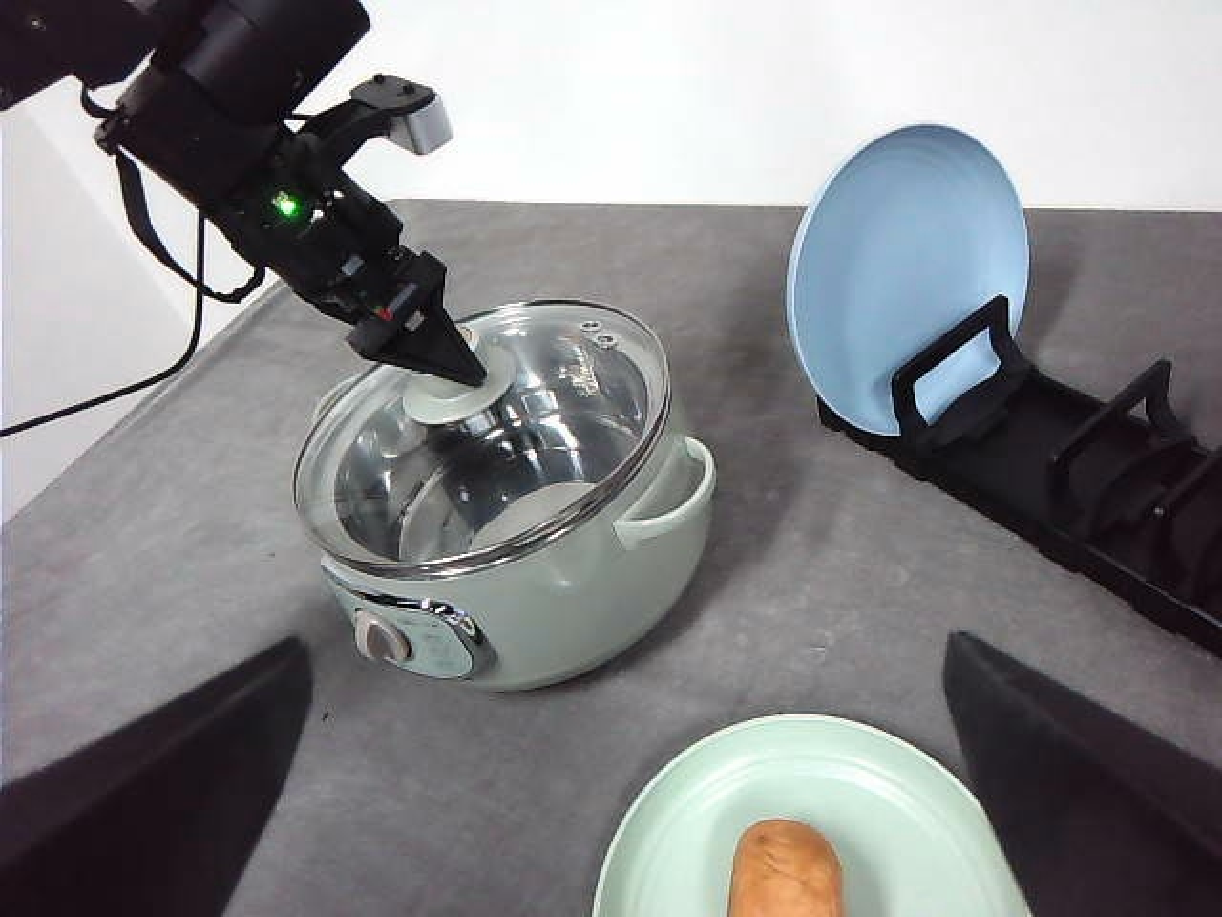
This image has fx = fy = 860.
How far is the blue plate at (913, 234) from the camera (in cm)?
60.2
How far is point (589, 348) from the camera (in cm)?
57.3
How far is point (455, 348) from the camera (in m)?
0.48
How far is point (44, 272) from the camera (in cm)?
137.1
